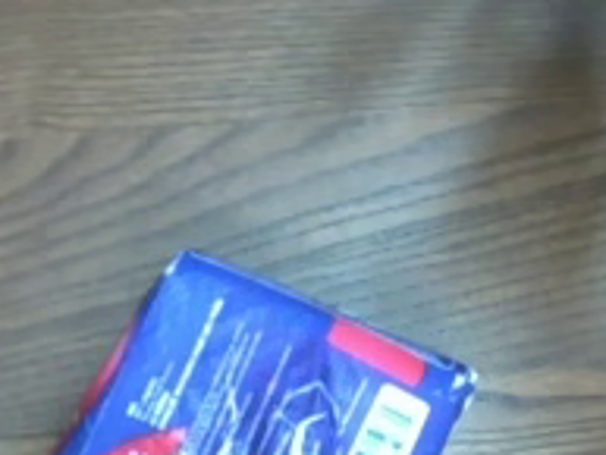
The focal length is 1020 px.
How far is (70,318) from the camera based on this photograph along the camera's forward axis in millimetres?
428

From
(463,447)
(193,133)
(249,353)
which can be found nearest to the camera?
(249,353)

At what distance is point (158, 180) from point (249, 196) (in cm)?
3.8

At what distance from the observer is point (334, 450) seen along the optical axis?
0.358 meters

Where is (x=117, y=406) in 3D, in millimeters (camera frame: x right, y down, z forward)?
(-61, 61, 366)

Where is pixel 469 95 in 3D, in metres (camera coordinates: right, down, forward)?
(0.076, -0.060, 0.457)

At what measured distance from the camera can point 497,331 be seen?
0.431m

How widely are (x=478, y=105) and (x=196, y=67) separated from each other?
4.98 inches

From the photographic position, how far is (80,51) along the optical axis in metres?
0.455

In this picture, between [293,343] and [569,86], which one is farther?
[569,86]

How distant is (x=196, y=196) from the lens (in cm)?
44.1

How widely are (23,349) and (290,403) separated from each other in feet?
0.400

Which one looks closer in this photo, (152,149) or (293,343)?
(293,343)

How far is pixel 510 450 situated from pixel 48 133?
0.767 ft

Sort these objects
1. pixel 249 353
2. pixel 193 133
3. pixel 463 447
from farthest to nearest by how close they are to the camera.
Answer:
pixel 193 133
pixel 463 447
pixel 249 353

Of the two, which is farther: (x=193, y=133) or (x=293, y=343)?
(x=193, y=133)

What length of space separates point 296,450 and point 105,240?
0.431 feet

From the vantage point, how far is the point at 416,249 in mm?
439

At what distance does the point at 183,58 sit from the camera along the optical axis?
0.456 metres

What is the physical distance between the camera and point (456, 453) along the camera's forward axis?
0.419 metres

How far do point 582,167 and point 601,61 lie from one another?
5.5 centimetres

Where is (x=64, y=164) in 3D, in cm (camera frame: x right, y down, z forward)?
(-9.7, -2.7, 44.3)

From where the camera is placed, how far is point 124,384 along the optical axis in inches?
14.43
